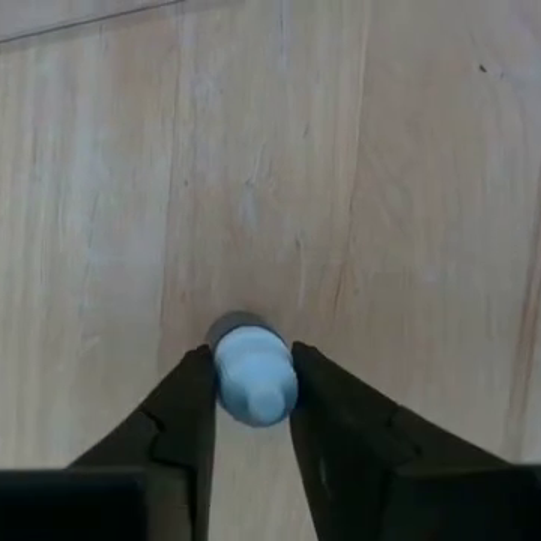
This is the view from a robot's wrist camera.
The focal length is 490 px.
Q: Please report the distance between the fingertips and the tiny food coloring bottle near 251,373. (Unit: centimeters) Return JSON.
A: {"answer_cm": 1.7}
